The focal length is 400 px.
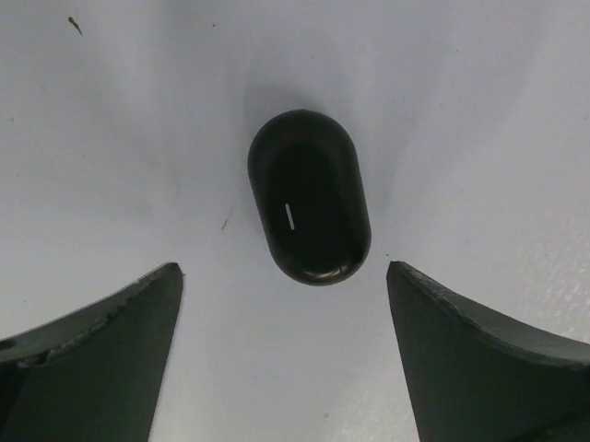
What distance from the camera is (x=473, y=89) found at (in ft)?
0.475

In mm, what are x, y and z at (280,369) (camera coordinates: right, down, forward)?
(-7, 72, 192)

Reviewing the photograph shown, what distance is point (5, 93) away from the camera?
0.502 feet

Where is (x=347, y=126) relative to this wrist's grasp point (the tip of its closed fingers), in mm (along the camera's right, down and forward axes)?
(23, -55, 2)

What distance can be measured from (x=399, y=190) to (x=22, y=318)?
0.186 meters

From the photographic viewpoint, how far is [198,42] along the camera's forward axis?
0.144 metres

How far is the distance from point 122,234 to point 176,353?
6.5cm

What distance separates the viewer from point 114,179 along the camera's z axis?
0.533 ft

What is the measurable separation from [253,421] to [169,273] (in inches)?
4.50

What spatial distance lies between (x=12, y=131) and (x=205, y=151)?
0.080 metres

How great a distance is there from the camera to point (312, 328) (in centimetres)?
18.3

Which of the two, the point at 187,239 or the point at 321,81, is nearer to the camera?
the point at 321,81

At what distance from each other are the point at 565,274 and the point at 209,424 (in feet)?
0.605

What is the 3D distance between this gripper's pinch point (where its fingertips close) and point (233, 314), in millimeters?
48

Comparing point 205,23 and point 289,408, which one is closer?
point 205,23

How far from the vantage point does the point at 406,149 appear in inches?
6.03

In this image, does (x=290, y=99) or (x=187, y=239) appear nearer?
(x=290, y=99)

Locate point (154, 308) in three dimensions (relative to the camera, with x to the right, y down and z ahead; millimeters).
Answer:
(-42, 26, 118)

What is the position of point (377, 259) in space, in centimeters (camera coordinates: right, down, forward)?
(3.5, 1.6, 17.0)

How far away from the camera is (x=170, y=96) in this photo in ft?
0.494

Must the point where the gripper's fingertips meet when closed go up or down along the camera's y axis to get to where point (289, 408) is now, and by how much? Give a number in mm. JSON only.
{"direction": "down", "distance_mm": 76}

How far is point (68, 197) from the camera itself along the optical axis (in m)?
0.166

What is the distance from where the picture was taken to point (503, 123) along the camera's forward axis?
148mm

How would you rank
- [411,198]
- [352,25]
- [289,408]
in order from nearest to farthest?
[352,25] → [411,198] → [289,408]

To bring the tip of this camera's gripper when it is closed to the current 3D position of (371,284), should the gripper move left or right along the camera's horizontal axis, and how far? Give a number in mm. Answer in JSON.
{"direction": "right", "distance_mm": 37}

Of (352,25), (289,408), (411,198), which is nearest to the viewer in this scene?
(352,25)

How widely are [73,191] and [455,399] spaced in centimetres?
16.0
